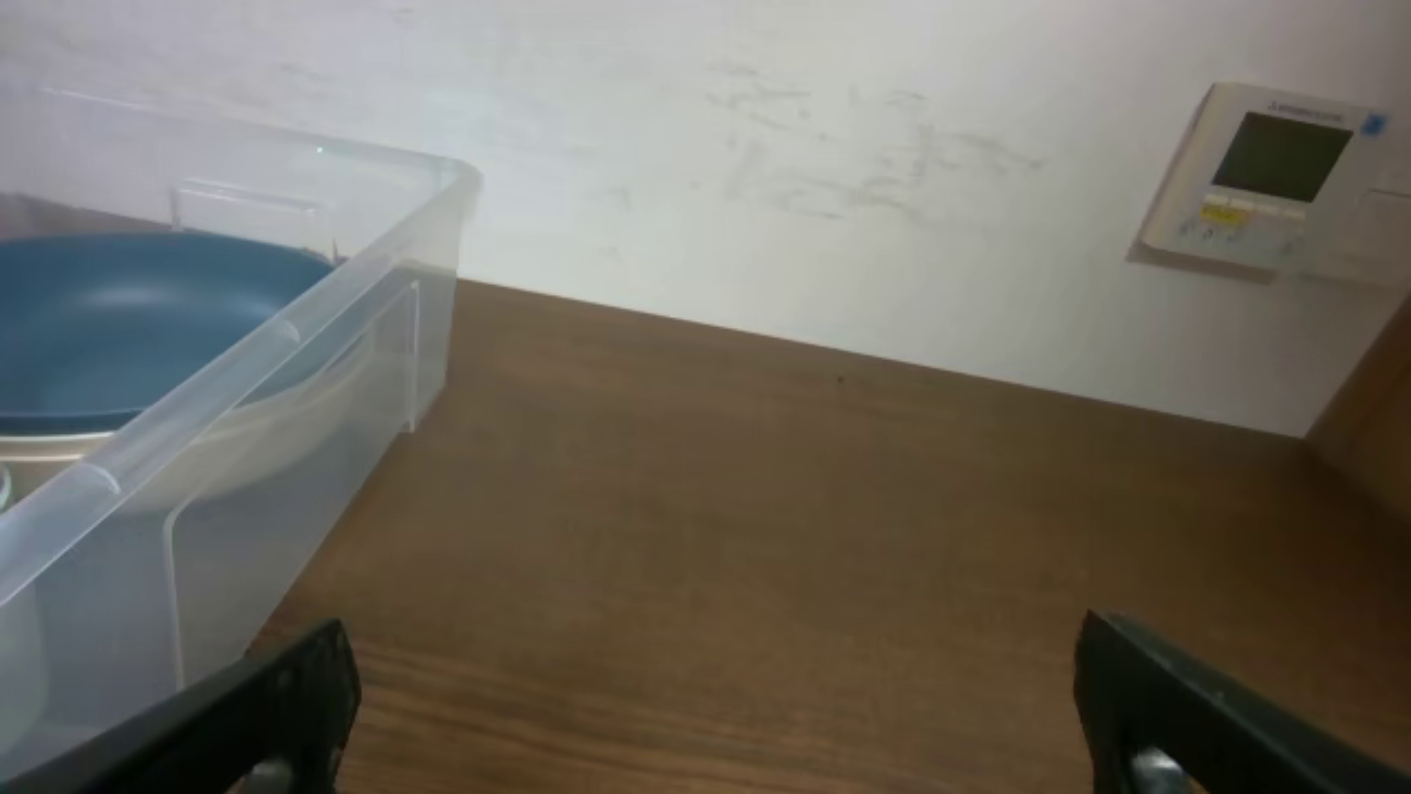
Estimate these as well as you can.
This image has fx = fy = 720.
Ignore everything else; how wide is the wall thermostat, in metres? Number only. 0.140
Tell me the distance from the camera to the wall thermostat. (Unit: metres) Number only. 0.525
